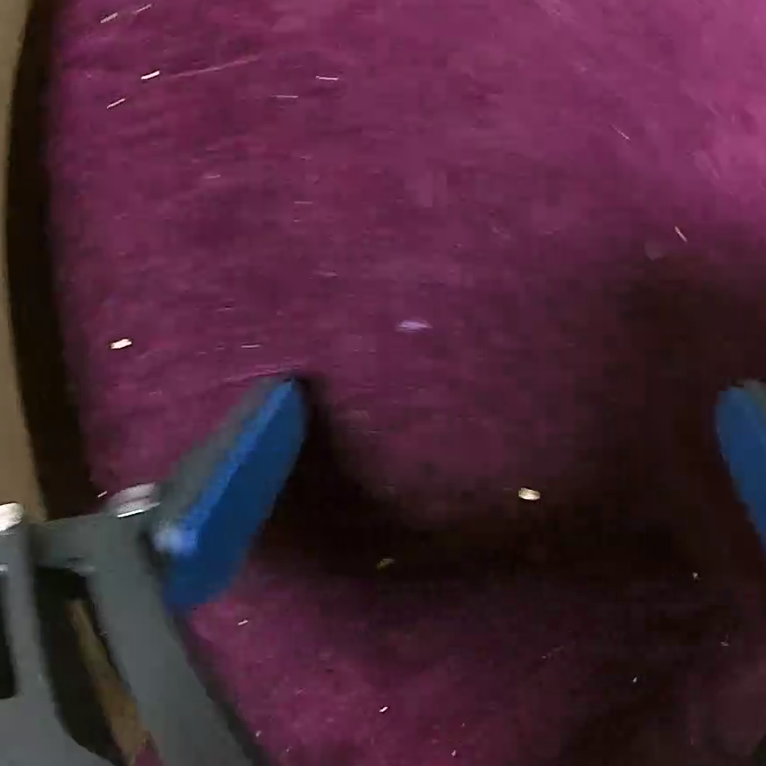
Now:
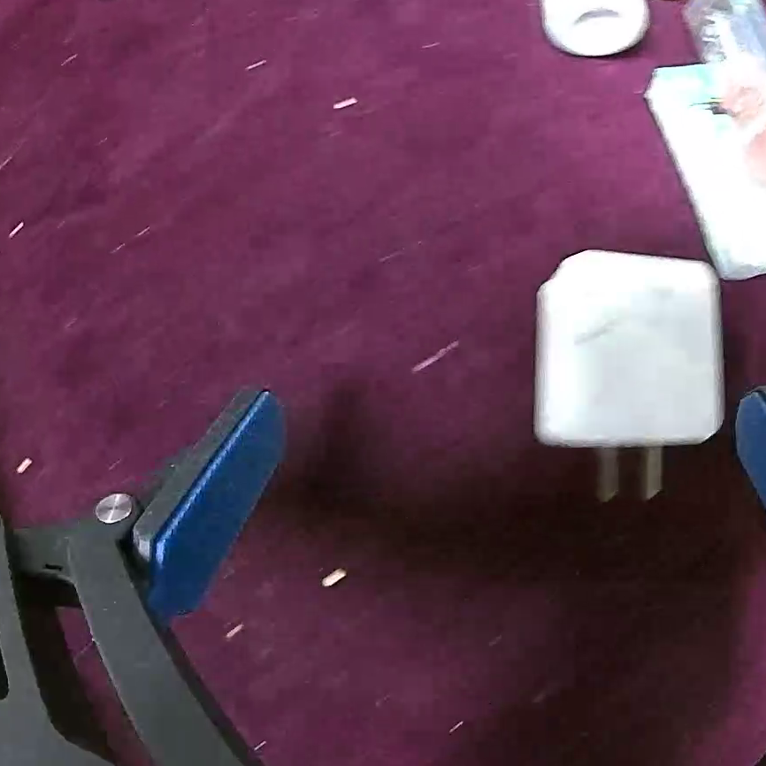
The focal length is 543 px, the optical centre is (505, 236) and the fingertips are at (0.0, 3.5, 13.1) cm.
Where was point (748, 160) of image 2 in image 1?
out of view
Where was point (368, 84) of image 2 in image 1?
out of view
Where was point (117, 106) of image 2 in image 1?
out of view
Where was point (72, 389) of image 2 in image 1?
[203, 255]
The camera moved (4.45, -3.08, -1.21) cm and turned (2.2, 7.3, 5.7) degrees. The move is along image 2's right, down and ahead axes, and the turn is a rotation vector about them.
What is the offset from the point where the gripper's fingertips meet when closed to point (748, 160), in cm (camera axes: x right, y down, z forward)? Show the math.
Match in image 1: out of view, so can't triangulate
Depth by eye ≈ 17.2 cm
Right of the camera ≈ 8.4 cm
Down from the camera ≈ -2.6 cm
From the fingertips = (right, down, depth) - fingertips = (8.4, -2.6, 17.2) - (0.0, 3.5, 13.1) = (8.4, -6.1, 4.1) cm
Between the fingers? no
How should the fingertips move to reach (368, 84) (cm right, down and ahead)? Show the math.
Match in image 1: out of view, so can't triangulate
Depth by eye ≈ 18.1 cm
Right of the camera ≈ -4.8 cm
Down from the camera ≈ -5.3 cm
From the fingertips = (right, down, depth) - fingertips = (-4.8, -5.3, 18.1) - (0.0, 3.5, 13.1) = (-4.8, -8.8, 5.0) cm
Between the fingers? no
